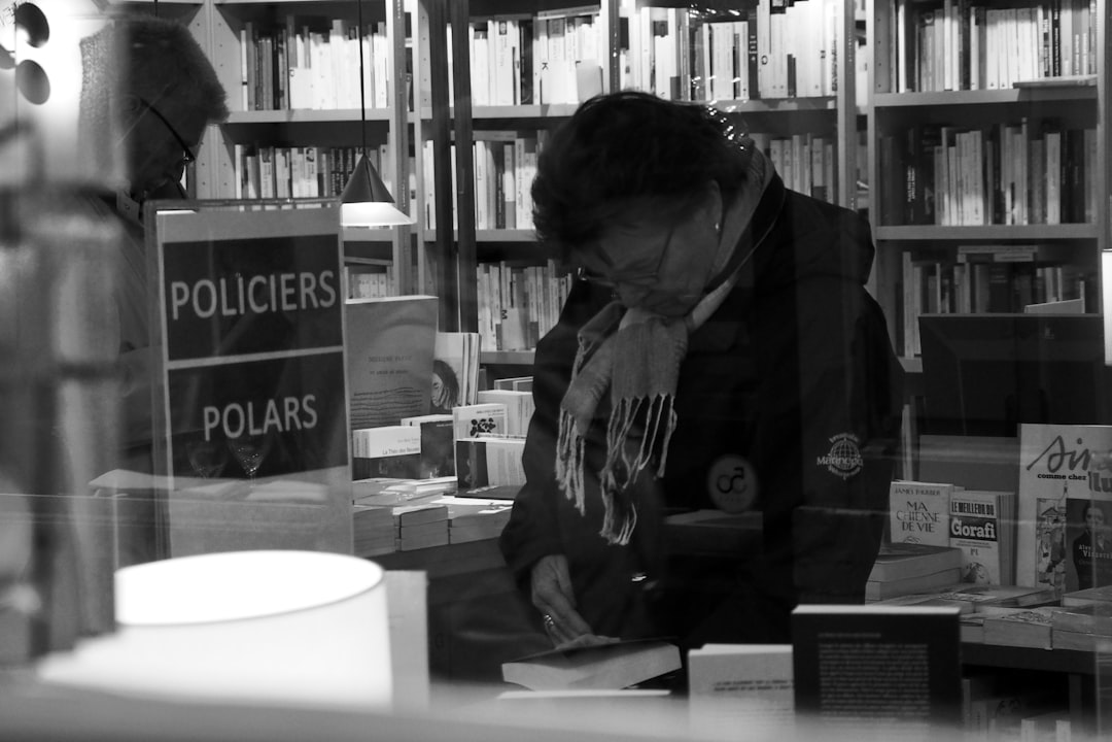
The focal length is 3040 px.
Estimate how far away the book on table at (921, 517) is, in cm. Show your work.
Endpoints: (921, 482), (921, 545)
Actual span ≈ 13.1 cm
Span in pixels = 545 - 482 = 63 px
Distance from the camera = focal length · actual span / span in pixels = 3040 · 13.1 / 63 = 632.1 cm
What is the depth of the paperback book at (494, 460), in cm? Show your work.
Endpoints: (455, 464), (522, 464)
Actual span ≈ 15.0 cm
Span in pixels = 522 - 455 = 67 px
Distance from the camera = focal length · actual span / span in pixels = 3040 · 15.0 / 67 = 680.6 cm
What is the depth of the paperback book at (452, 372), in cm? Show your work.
Endpoints: (453, 332), (450, 413)
Actual span ≈ 19.6 cm
Span in pixels = √((453 - 450)² + (413 - 332)²) = 81 px
Distance from the camera = focal length · actual span / span in pixels = 3040 · 19.6 / 81 = 735.6 cm
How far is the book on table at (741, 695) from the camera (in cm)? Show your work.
Endpoints: (688, 690), (794, 690)
Actual span ≈ 13.2 cm
Span in pixels = 794 - 688 = 106 px
Distance from the camera = focal length · actual span / span in pixels = 3040 · 13.2 / 106 = 378.6 cm
